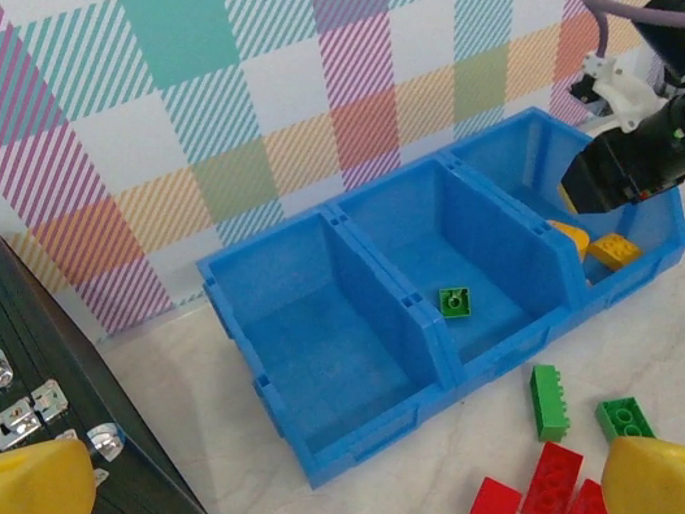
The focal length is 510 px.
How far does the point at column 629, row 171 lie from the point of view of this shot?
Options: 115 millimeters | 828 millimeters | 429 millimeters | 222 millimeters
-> 429 millimeters
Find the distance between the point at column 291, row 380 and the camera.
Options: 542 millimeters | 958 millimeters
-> 542 millimeters
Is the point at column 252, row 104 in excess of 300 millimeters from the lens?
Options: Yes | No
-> Yes
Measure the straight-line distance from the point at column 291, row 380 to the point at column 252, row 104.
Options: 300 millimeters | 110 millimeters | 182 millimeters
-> 300 millimeters
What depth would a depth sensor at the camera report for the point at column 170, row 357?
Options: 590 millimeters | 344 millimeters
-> 590 millimeters
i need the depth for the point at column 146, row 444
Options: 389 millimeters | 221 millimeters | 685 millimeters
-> 389 millimeters
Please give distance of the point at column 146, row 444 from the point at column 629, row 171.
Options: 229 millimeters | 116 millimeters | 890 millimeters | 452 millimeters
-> 452 millimeters
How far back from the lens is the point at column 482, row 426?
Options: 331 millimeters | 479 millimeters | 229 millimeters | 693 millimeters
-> 479 millimeters
